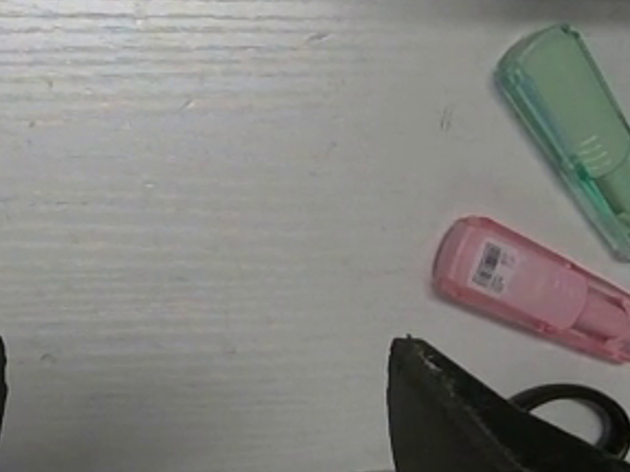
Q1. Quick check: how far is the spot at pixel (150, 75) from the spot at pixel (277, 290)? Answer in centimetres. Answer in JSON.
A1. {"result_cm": 7.4}

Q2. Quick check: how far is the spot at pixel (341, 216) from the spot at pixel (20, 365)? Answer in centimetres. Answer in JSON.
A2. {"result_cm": 10.6}

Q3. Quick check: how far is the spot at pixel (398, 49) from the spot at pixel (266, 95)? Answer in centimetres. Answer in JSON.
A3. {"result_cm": 4.5}

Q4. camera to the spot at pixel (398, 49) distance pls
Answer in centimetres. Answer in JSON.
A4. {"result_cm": 27.1}

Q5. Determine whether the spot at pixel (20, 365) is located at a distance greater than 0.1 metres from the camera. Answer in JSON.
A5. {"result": true}

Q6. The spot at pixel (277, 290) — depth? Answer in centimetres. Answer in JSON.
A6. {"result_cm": 26.3}

